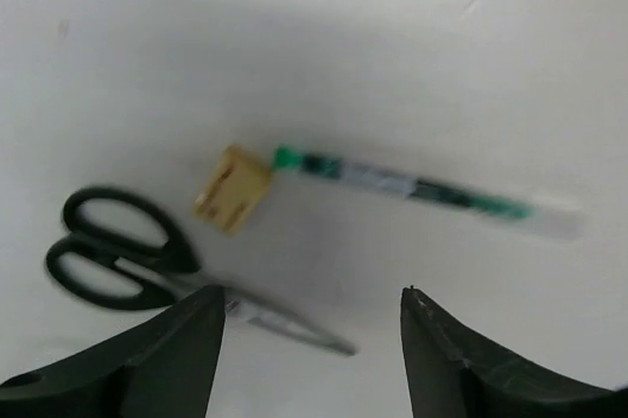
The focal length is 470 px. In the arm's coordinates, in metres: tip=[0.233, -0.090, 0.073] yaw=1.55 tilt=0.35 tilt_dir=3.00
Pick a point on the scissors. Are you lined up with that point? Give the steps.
Scissors: at (176, 265)
Going straight down, the gripper lands at: (309, 204)
Offset right in the image ≈ -0.062 m
Offset up in the image ≈ -0.027 m
Image right, in the arm's axes = (cos(yaw), sin(yaw)) = (cos(1.55), sin(1.55)) = (0.021, 1.000)
Image up, in the arm's axes = (-sin(yaw), cos(yaw)) = (-1.000, 0.021)
Move = offset right · image right + offset up · image up = -0.062 · (0.021, 1.000) + (-0.027) · (-1.000, 0.021) = (0.026, -0.063) m
Goal = tip + move = (0.233, -0.090) + (0.026, -0.063) = (0.259, -0.153) m
Distance to move = √(0.026² + (-0.063)²) = 0.068 m
Lined up (within 0.02 m)? 0.068 ≥ 0.02, so no
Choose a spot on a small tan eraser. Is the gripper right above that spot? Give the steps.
Small tan eraser: at (242, 178)
Going straight down, the gripper lands at: (309, 204)
Offset right in the image ≈ -0.026 m
Offset up in the image ≈ 0.017 m
Image right, in the arm's axes = (cos(yaw), sin(yaw)) = (cos(1.55), sin(1.55)) = (0.021, 1.000)
Image up, in the arm's axes = (-sin(yaw), cos(yaw)) = (-1.000, 0.021)
Move = offset right · image right + offset up · image up = -0.026 · (0.021, 1.000) + 0.017 · (-1.000, 0.021) = (-0.018, -0.026) m
Goal = tip + move = (0.233, -0.090) + (-0.018, -0.026) = (0.215, -0.116) m
Distance to move = √((-0.018)² + (-0.026)²) = 0.032 m
Lined up (within 0.02 m)? 0.032 ≥ 0.02, so no
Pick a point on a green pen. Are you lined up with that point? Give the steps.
Green pen: at (357, 175)
Going straight down, the gripper lands at: (309, 204)
Offset right in the image ≈ 0.021 m
Offset up in the image ≈ 0.016 m
Image right, in the arm's axes = (cos(yaw), sin(yaw)) = (cos(1.55), sin(1.55)) = (0.021, 1.000)
Image up, in the arm's axes = (-sin(yaw), cos(yaw)) = (-1.000, 0.021)
Move = offset right · image right + offset up · image up = 0.021 · (0.021, 1.000) + 0.016 · (-1.000, 0.021) = (-0.016, 0.021) m
Goal = tip + move = (0.233, -0.090) + (-0.016, 0.021) = (0.217, -0.069) m
Distance to move = √((-0.016)² + 0.021²) = 0.026 m
Lined up (within 0.02 m)? 0.026 ≥ 0.02, so no
